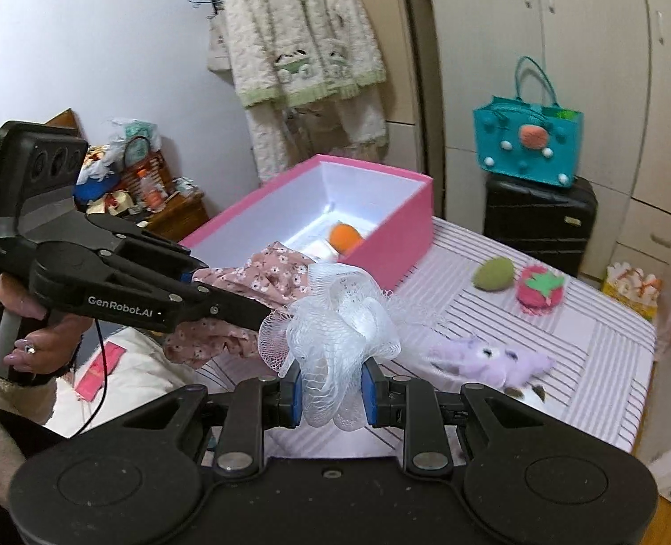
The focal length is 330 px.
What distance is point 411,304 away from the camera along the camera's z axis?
38.3 cm

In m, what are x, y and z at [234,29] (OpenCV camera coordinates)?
(-0.295, -0.728, 0.752)

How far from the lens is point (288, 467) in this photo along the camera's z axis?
58mm

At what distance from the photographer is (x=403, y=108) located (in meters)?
1.186

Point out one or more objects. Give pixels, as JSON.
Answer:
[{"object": "white mesh bath pouf", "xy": [337, 330]}]

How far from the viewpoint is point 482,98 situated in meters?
0.872

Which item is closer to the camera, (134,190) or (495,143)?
(495,143)

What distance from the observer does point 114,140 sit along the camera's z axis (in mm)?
1012

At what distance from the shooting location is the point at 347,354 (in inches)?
5.54

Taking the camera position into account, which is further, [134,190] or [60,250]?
[134,190]

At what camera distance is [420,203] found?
387 mm

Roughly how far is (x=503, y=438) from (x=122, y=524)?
78mm

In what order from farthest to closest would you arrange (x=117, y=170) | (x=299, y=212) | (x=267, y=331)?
(x=117, y=170) > (x=299, y=212) > (x=267, y=331)

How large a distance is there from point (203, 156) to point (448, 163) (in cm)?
108.8

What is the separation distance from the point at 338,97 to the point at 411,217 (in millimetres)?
867

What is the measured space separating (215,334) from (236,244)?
27.1 centimetres

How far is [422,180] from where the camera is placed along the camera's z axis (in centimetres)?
39.9

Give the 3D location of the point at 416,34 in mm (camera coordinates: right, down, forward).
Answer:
(214, -636, 694)
